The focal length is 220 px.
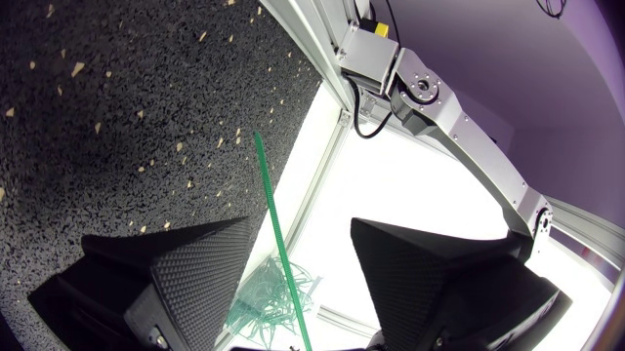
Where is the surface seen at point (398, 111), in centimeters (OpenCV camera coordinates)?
(12.0, -6.6, 25.5)

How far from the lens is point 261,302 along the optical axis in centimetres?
39.2

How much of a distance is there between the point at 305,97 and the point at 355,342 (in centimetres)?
87.9

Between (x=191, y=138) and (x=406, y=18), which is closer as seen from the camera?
(x=191, y=138)

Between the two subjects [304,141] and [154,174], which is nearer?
[154,174]

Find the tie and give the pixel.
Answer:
[269, 185]

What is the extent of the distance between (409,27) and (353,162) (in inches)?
53.34

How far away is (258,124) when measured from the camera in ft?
0.62

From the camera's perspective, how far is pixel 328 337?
63.0 centimetres

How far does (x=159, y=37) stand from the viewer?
0.224 ft

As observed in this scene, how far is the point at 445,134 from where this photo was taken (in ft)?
0.70

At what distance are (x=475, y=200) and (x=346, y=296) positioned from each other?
22.61 inches

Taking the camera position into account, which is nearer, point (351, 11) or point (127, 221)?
point (127, 221)

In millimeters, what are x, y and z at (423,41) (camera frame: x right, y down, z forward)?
(967, -994, 1397)

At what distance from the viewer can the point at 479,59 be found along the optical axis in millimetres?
1152

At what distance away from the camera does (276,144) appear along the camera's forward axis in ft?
0.82

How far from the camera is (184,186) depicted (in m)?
0.13

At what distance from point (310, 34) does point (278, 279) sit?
1.689ft
